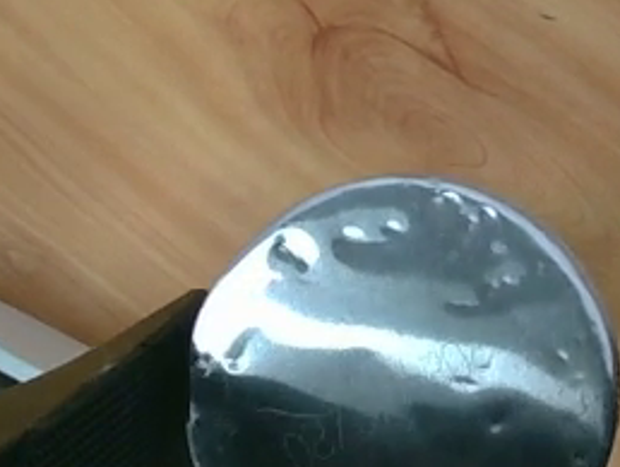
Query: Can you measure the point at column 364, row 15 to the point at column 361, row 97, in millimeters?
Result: 25 millimeters.
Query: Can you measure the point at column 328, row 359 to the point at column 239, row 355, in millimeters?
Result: 11 millimeters.
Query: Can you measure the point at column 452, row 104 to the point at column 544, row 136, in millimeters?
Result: 28 millimeters.
